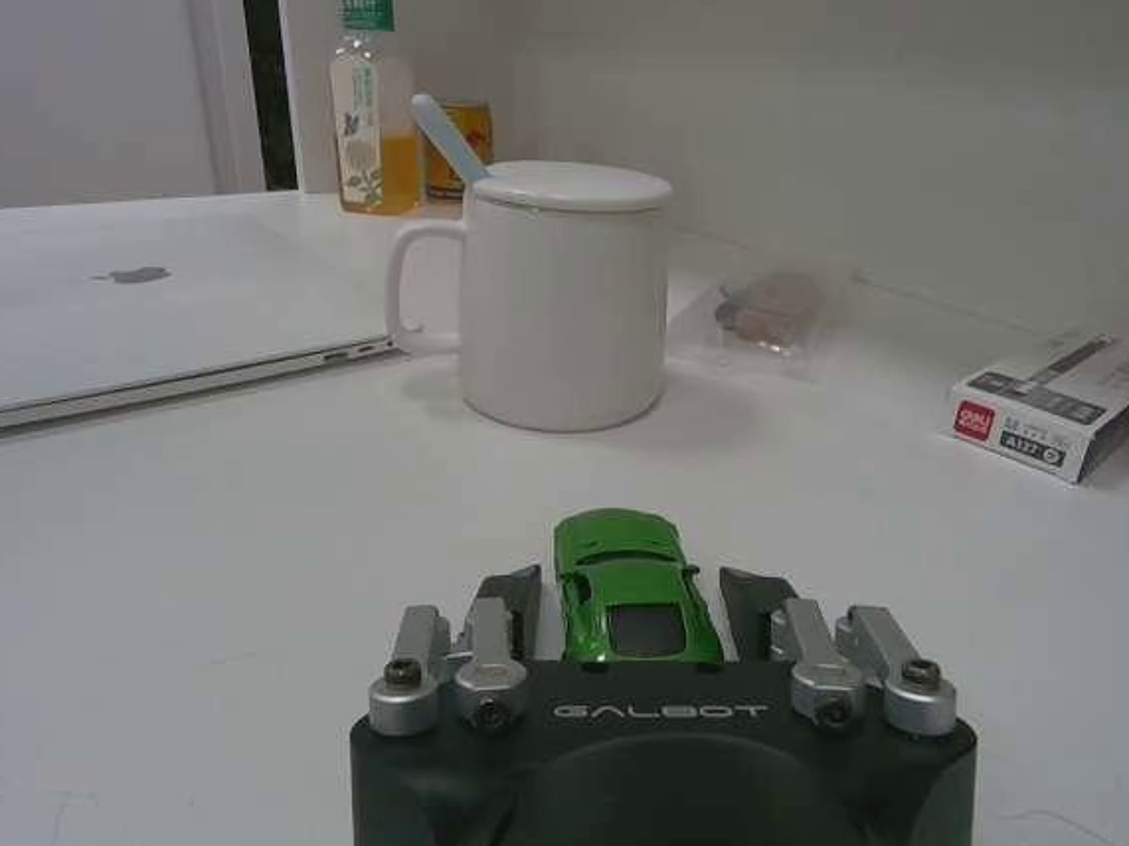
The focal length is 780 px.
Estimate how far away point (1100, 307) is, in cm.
44.1
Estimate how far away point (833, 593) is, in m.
0.235
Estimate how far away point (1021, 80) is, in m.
0.447
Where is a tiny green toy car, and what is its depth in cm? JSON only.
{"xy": [633, 586], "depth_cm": 19.7}
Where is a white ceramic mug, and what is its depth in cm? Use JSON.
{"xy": [560, 293], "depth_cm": 29.6}
